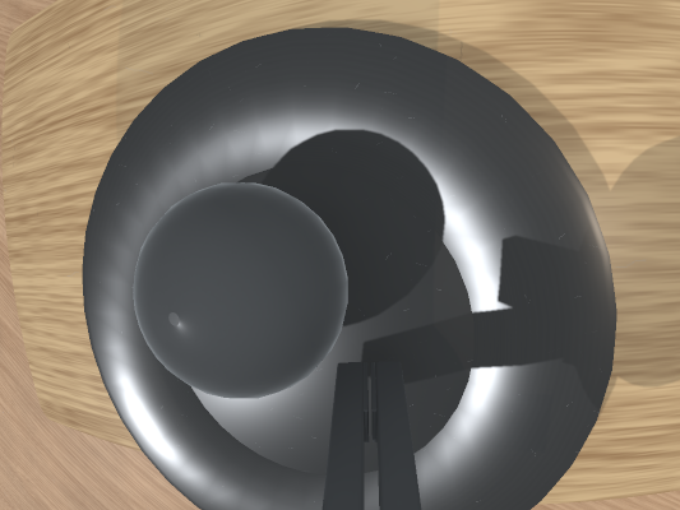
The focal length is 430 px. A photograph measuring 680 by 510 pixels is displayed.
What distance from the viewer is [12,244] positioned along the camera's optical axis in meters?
0.223

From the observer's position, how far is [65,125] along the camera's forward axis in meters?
0.194

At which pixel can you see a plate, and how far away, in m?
(425,264), 0.145 m

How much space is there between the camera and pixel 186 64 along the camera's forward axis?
16.7 cm

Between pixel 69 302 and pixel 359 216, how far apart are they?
0.174 m

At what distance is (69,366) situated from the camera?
0.718 ft

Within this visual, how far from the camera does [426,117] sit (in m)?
0.130

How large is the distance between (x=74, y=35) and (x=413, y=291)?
0.722ft

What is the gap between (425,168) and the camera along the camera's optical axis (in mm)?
136

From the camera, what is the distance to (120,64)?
17.8cm

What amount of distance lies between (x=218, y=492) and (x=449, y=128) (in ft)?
0.609

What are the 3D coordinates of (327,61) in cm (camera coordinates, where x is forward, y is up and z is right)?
(13.6, 6.5, -0.5)

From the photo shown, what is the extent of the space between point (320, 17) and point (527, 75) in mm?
79

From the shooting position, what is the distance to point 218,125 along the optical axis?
0.154m

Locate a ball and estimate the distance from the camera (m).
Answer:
[240, 290], 0.098 m

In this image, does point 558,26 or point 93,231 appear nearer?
point 558,26

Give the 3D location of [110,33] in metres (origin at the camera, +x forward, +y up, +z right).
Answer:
(0.178, 0.110, -0.116)
